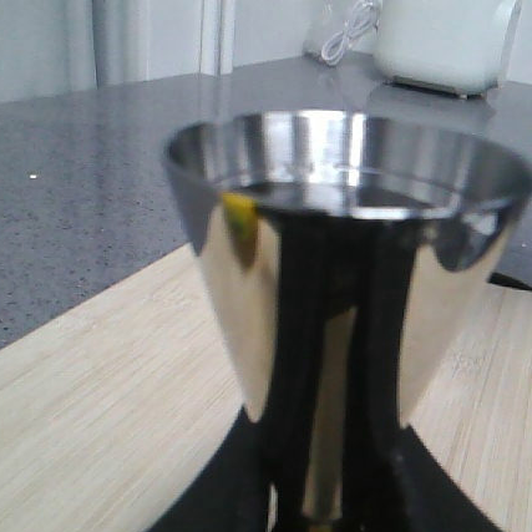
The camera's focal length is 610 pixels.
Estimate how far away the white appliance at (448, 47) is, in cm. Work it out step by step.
True size ≈ 20.5 cm
Edges: (375, 47), (510, 47)
Apparent size = 510 − 375 = 135 px
Depth = focal length × true size / apparent size = 610 × 20.5 / 135 = 92.6 cm
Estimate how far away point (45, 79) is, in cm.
62.6
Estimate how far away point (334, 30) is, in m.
1.093
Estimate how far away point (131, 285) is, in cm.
27.3
